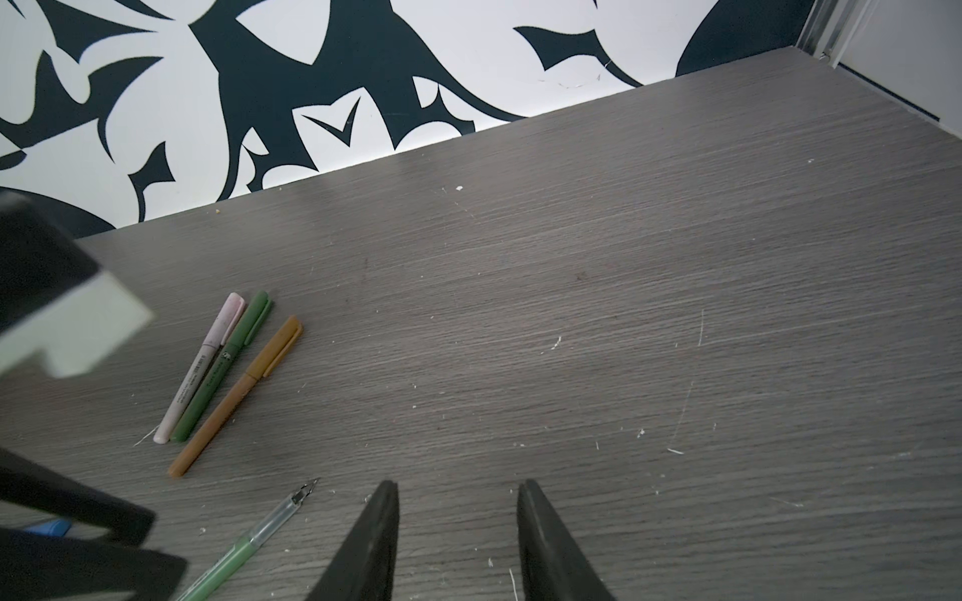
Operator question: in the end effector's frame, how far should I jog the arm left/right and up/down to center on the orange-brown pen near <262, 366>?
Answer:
16.3 cm left, 8.4 cm down
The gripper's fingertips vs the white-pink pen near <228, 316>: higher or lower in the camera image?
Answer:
lower
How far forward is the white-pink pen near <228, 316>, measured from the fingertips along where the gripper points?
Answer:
23.3 cm
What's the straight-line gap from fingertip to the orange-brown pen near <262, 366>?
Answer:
25.1 cm
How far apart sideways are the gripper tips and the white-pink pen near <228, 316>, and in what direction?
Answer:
22.4 cm left
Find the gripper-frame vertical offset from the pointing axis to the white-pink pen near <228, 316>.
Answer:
7.2 cm down
